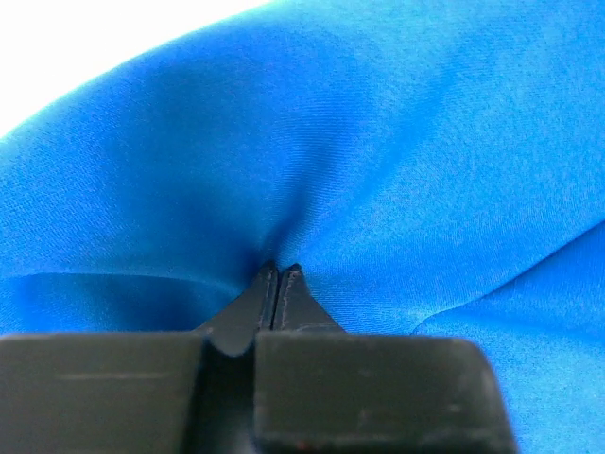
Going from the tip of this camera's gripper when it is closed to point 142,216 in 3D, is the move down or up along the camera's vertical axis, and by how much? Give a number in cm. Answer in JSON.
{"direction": "up", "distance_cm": 2.2}

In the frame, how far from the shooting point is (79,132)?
0.12 meters

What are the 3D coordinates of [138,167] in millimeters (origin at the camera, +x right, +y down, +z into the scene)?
(-55, -22, 129)

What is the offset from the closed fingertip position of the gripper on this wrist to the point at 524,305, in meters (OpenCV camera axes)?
(0.101, 0.014, 0.005)

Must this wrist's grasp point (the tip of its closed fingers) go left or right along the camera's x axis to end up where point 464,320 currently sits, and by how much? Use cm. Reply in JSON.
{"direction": "right", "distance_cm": 7.5}

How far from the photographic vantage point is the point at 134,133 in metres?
0.12

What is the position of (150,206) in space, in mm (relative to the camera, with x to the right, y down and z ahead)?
(-53, -9, 135)

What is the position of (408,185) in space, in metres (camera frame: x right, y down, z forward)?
(0.043, -0.017, 0.141)

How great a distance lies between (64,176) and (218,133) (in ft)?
0.17

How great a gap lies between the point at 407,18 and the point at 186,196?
100 millimetres

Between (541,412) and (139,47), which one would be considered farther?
(541,412)

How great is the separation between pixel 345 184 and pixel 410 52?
5.2 cm

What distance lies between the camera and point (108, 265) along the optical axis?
0.14m

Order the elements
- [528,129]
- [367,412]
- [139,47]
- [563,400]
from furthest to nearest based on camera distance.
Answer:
[563,400] → [528,129] → [139,47] → [367,412]

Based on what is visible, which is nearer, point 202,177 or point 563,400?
point 202,177

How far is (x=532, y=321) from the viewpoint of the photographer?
15.5 cm

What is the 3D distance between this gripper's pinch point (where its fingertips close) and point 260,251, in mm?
12

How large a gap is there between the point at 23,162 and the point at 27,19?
43 millimetres

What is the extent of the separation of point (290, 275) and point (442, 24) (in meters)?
0.10

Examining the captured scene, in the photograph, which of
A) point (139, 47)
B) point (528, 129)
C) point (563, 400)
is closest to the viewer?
point (139, 47)

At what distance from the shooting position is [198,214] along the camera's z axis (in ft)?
0.46

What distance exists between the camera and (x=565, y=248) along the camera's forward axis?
0.505 feet

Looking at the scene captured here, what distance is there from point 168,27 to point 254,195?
62 millimetres

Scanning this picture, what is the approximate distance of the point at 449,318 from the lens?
15.2 centimetres

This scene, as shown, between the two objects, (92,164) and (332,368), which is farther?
(92,164)

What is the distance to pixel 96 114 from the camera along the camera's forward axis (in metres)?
0.12

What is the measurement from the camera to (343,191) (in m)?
0.14
